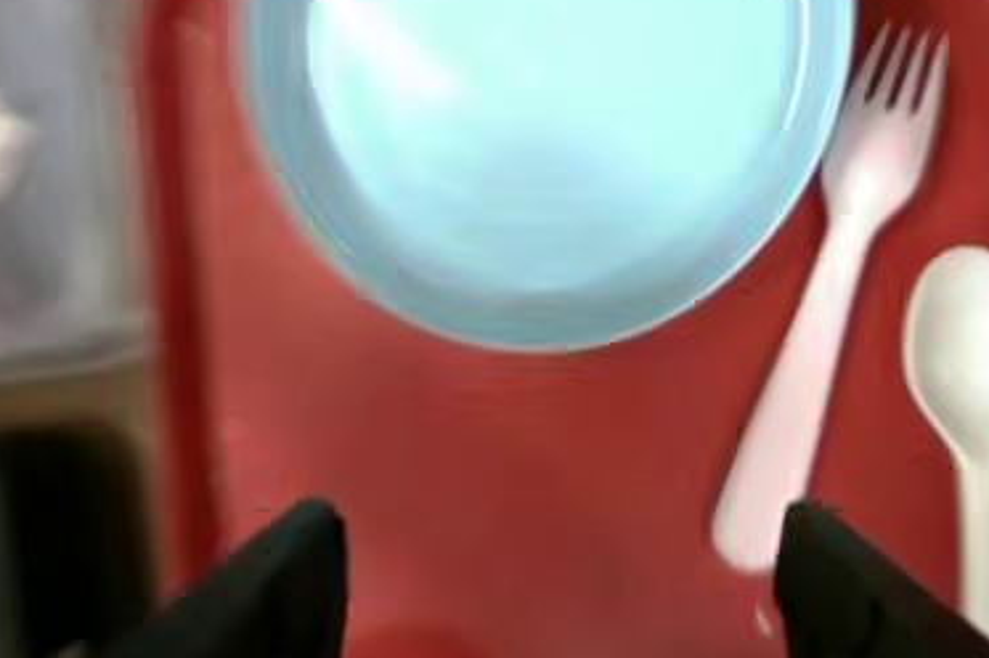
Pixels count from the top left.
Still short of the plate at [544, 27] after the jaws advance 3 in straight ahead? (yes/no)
Yes

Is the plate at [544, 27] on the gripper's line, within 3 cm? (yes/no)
Yes

